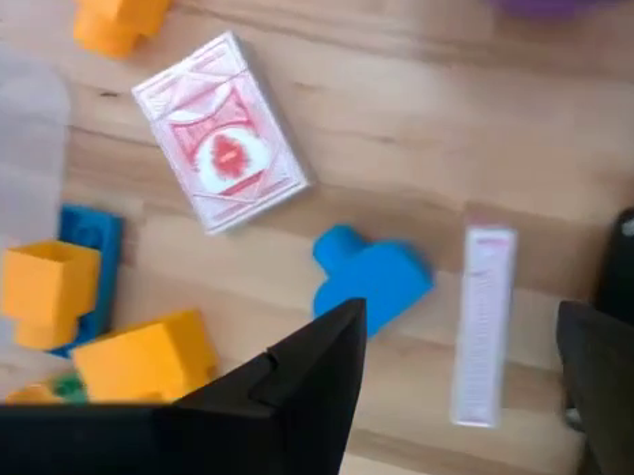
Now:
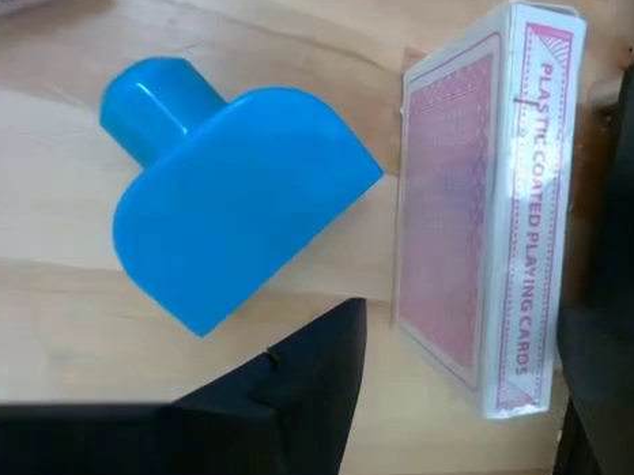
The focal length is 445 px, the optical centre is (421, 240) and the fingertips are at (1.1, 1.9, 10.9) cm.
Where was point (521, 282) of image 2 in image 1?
[473, 362]
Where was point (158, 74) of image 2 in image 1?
[336, 235]
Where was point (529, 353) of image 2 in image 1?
[475, 395]
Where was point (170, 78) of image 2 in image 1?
[342, 236]
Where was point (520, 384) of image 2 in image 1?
[473, 410]
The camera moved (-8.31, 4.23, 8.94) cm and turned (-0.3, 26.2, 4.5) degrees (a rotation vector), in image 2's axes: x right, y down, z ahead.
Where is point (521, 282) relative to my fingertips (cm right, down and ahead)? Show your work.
Match in image 1: (473, 362)
Lens distortion: small
Without the rotation = (473, 362) rotated by (0.3, -26.2, -4.5) degrees = (274, 369)
Shift in x = 274 - 521 = -247 px
Pixels from centre = 274 - 421 = -147 px
Depth = (focal length * move right - pixels from centre * move ahead) / shift = (445 * (-8.31) - (-147) * 8.94) / (-247) = (-3697.95 - (-1314.18)) / (-247) = -2383.77 / (-247) = 9.7 cm
Right of the camera = (x - centre x) * depth / focal length = (521 - 421) * 9.7 / 445 = 2.2 cm
Down from the camera = (y - centre y) * depth / focal length = (282 - 240) * 9.7 / 445 = 0.9 cm
From the fingertips = (right, down, depth) - fingertips = (2.2, 0.9, 9.7) - (1.1, 1.9, 10.9) = (1.1, -1.0, -1.2) cm
Between the fingers? maybe
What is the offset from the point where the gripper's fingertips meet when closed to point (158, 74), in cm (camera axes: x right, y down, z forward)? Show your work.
Match in image 1: (336, 235)
Lens distortion: small
Without the rotation = (336, 235) rotated by (0.3, -26.2, -4.5) degrees = (85, 249)
Shift in y = 249 - 74 = 175 px
Pixels from centre = 249 - 240 = 9 px
Depth = (focal length * move down - pixels from centre * move ahead) / shift = (445 * 4.23 - 9 * 8.94) / 175 = (1882.35 - 80.46) / 175 = 1801.89 / 175 = 10.3 cm
Right of the camera = (x - centre x) * depth / focal length = (158 - 421) * 10.3 / 445 = -6.1 cm
Down from the camera = (y - centre y) * depth / focal length = (74 - 240) * 10.3 / 445 = -3.8 cm
From the fingertips = (right, down, depth) - fingertips = (-6.1, -3.8, 10.3) - (1.1, 1.9, 10.9) = (-7.2, -5.7, -0.6) cm
Between the fingers? no
